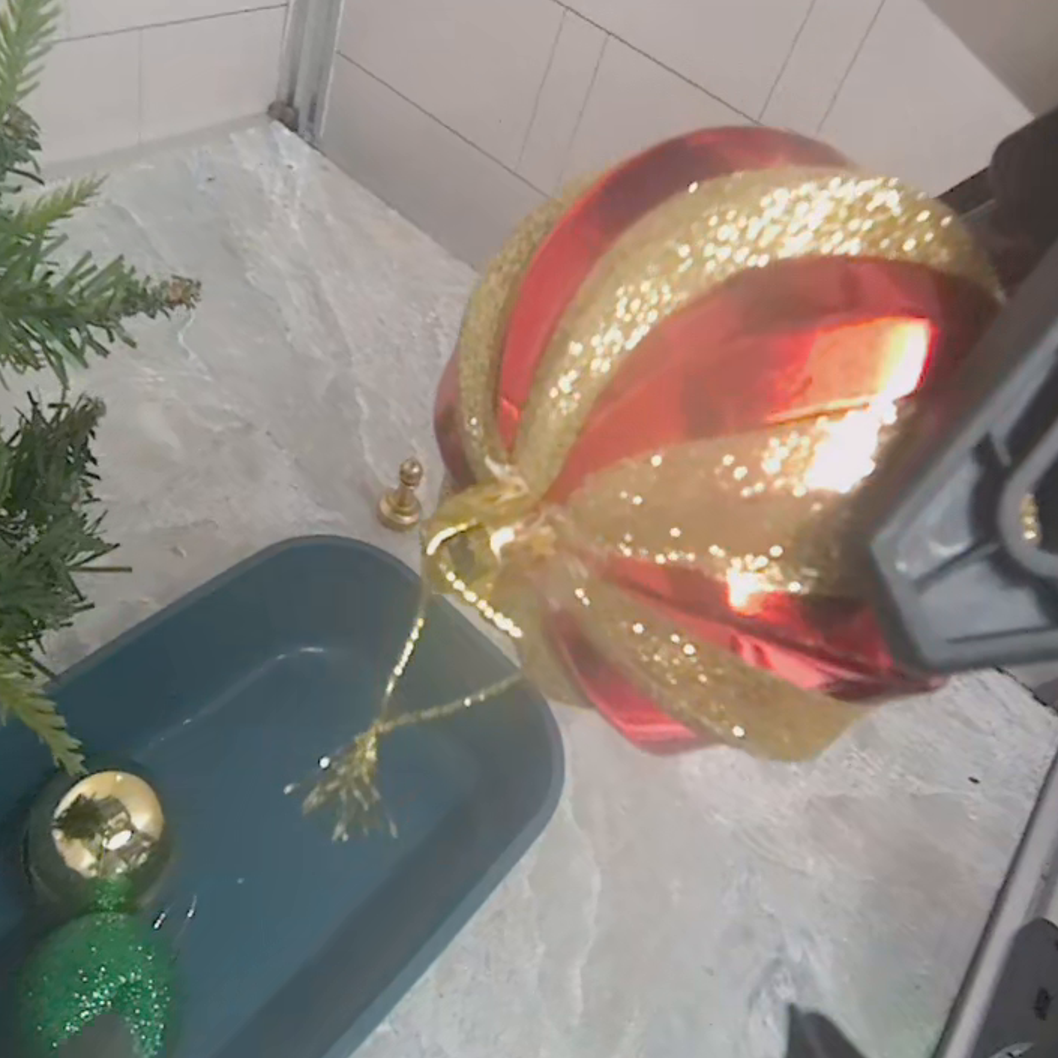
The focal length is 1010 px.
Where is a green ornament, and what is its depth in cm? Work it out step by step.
Position in the image: (98, 967)
Endpoints: (20, 982), (176, 989)
Apparent size = sqrt((176 - 20)**2 + (989 - 982)**2) = 156 px
Actual size ~ 4.9 cm
Depth = focal length * actual size / apparent size = 1010 * 4.9 / 156 = 31.7 cm
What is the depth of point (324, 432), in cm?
57.8
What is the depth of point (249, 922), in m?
0.393
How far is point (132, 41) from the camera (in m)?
0.698
